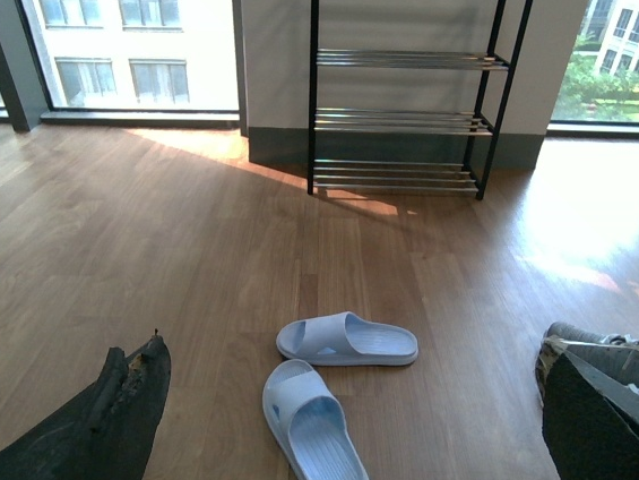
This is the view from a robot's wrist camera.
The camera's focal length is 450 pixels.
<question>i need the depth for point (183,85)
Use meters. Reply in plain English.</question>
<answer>Depth: 1.882 m.</answer>
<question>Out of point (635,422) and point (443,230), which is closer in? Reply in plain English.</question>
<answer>That's point (635,422).</answer>
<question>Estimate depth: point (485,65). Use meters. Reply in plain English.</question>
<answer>I'd estimate 1.299 m.</answer>
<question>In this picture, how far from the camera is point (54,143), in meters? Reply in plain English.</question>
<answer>1.682 m.</answer>
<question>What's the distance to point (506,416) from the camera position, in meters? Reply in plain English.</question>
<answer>It's 0.678 m away.</answer>
